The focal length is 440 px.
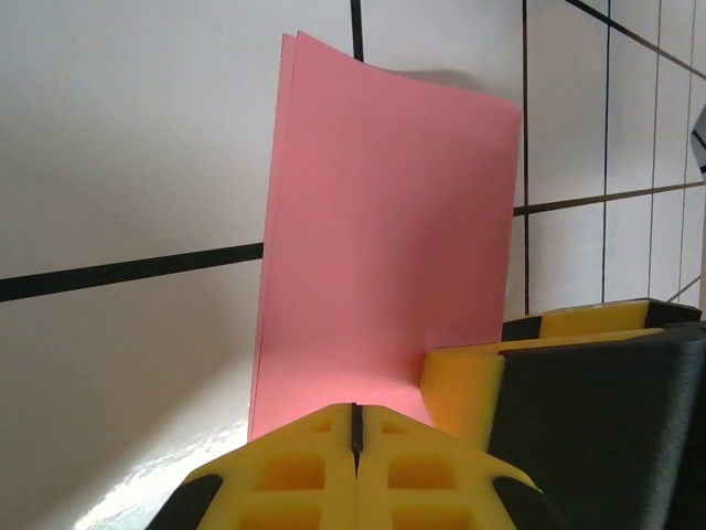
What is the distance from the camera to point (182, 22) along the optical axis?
0.092m

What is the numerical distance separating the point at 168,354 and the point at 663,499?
105 millimetres

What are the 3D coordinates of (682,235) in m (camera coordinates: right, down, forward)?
(0.307, -0.029, 0.400)

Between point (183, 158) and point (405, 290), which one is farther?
point (405, 290)

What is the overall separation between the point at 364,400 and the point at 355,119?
8.4 cm

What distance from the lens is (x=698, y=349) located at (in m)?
0.081

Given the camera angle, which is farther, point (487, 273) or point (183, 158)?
point (487, 273)

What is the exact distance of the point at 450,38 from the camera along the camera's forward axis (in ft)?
0.500

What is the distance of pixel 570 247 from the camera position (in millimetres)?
234

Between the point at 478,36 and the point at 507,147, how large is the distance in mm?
43

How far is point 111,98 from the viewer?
0.085m

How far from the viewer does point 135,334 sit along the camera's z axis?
91mm

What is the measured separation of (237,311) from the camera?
106 millimetres

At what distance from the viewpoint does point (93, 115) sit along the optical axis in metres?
0.083

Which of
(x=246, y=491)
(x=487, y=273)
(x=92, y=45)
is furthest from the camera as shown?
(x=487, y=273)

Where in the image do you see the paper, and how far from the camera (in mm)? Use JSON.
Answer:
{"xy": [387, 243], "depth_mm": 136}

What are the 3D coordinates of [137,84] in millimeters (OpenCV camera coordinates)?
(-43, -37, 87)

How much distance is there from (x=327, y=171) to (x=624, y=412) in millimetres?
89
